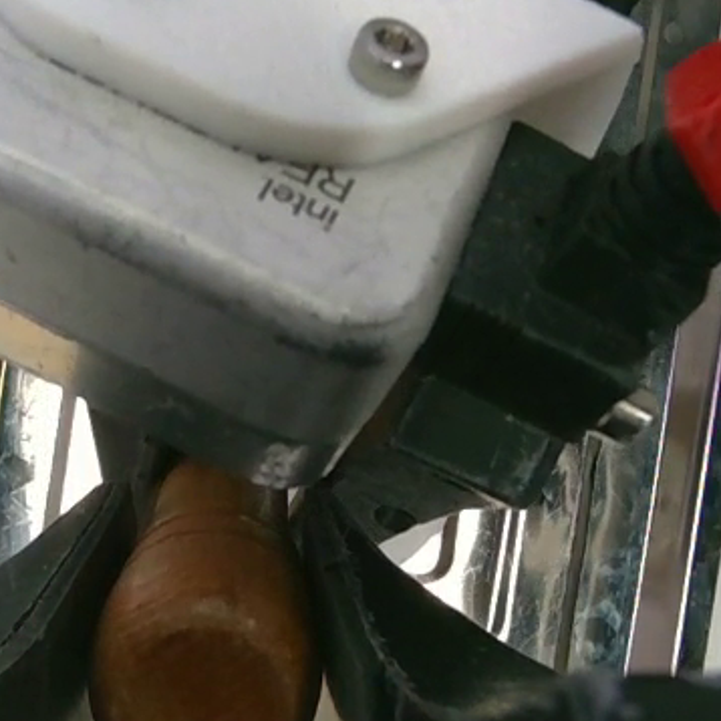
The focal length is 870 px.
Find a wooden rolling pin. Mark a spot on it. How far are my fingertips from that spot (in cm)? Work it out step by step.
Where the fingertips would meet: pixel (218, 507), depth ≈ 14.9 cm
Wooden rolling pin: pixel (202, 693), depth ≈ 9.7 cm
Ahead = object depth − fingertip depth = 9.7 − 14.9 = -5.2 cm
Right of the fingertips ≈ 0.0 cm
Down from the fingertips ≈ 1.5 cm
Total distance = √(ahead² + right² + down²) = √((-5.2)² + 0.0² + 1.5²) = 5.4 cm
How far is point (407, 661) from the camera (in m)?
0.08
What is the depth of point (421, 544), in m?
0.29
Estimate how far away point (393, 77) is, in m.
0.06
